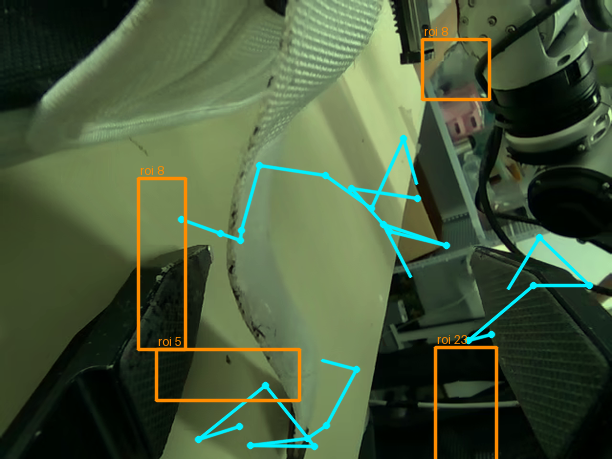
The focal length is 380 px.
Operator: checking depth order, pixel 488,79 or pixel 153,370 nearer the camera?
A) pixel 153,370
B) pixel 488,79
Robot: A)
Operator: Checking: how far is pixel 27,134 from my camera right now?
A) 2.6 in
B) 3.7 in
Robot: A)
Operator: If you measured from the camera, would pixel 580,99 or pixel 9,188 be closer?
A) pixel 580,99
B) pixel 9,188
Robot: B)
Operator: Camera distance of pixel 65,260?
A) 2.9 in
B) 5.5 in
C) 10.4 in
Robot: A)
